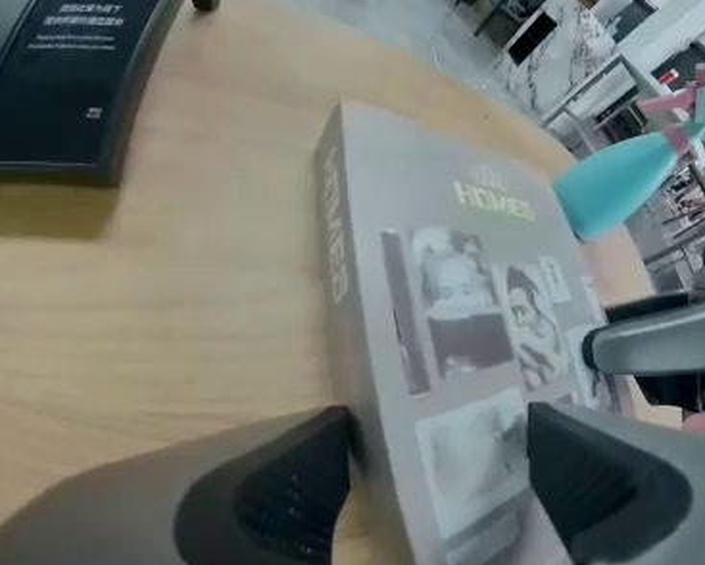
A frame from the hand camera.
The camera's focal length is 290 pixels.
Q1. Give a pixel on a book, and its distance along the optical axis in inches.
A1. column 452, row 308, 4.1 in

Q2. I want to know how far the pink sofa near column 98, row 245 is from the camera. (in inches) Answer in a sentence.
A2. I can't answer that: there isn't a pink sofa in the photo.

